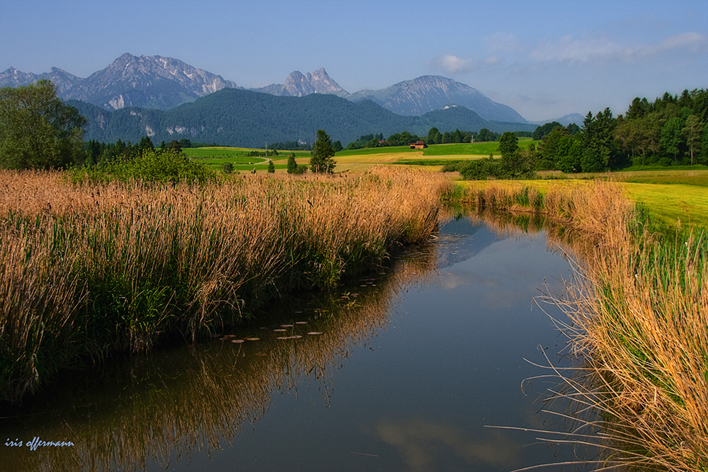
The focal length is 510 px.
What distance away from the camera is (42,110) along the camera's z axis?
47.3 m

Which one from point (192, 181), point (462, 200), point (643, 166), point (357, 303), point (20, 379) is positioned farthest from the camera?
point (643, 166)

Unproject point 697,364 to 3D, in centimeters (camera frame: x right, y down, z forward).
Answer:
(250, 94, 375)

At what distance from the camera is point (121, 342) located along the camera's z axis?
6.31 metres

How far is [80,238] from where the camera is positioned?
6.21 m

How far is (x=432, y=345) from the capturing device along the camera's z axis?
7.00m

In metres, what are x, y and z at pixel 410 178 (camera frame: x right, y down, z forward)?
(1.97, -1.98, 17.73)

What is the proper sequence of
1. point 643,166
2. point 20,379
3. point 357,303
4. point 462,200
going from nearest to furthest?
1. point 20,379
2. point 357,303
3. point 462,200
4. point 643,166

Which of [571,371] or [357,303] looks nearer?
[571,371]

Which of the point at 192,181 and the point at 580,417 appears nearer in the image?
the point at 580,417

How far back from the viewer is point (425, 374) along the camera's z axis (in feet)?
19.9

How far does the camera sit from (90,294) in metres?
5.90

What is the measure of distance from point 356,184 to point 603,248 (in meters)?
7.01

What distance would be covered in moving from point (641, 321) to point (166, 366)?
506 centimetres

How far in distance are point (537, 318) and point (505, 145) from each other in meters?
73.1

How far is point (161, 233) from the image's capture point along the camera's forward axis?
6734 mm

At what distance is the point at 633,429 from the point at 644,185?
28088 mm

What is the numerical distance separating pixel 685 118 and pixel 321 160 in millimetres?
57011

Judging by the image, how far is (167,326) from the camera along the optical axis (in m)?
6.79

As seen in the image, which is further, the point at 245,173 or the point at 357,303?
the point at 245,173

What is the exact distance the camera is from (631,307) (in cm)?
460

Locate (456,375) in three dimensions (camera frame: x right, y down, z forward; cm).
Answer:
(120, 164, 604)

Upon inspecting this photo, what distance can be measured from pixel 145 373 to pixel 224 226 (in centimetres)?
239
